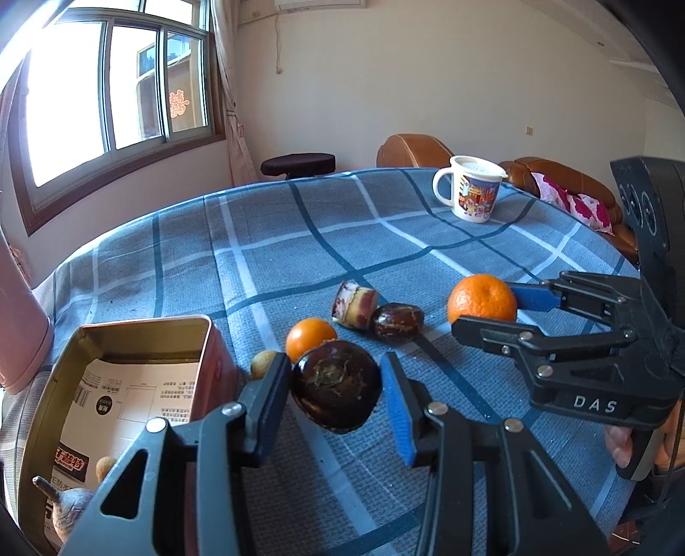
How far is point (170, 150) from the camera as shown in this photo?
122.7cm

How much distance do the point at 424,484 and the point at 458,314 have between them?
0.103 meters

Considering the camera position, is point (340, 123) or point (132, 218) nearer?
point (132, 218)

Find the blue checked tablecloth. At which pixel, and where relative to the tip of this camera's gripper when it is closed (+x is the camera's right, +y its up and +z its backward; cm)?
(300, 240), offset (-4.4, 10.1, -19.5)

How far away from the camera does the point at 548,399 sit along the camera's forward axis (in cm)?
7.2

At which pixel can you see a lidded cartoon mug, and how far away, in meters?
[473,195], 0.359 meters

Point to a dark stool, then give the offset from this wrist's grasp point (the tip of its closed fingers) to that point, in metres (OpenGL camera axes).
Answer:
[298, 165], offset (-0.274, 0.986, -1.649)

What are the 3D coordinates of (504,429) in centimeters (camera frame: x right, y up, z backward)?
(5.3, -4.3, -6.1)

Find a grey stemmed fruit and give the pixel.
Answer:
(71, 507)

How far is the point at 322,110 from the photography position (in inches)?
77.14

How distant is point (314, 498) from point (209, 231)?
0.320m

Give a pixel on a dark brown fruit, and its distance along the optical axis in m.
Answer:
(396, 322), 0.179 m

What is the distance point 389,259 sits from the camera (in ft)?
0.954

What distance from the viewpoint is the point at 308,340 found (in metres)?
0.165

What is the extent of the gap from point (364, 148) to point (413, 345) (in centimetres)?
242.0

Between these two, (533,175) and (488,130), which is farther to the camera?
(488,130)

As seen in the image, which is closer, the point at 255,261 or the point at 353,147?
the point at 255,261

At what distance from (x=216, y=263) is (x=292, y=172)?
1.784 meters

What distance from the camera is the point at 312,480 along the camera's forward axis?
4.53 inches

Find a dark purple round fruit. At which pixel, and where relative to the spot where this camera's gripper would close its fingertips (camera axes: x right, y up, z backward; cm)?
(336, 385), offset (0.1, -0.6, 2.2)

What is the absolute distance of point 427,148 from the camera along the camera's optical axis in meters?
1.192

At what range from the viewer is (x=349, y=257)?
296 millimetres

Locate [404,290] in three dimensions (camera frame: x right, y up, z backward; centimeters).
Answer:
(6.8, 0.2, -24.8)
